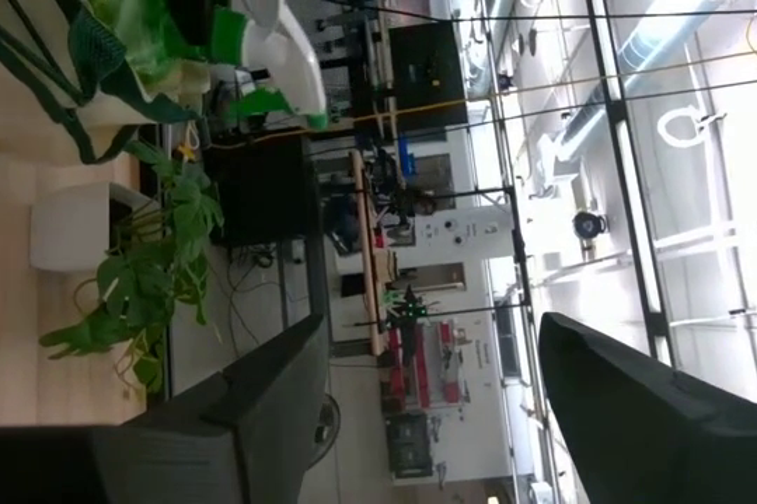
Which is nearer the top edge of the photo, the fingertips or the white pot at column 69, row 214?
The white pot at column 69, row 214.
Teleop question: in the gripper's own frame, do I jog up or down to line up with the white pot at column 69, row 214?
down
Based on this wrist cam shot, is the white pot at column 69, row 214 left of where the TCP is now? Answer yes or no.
Yes.
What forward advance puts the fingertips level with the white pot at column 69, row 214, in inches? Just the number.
8.6
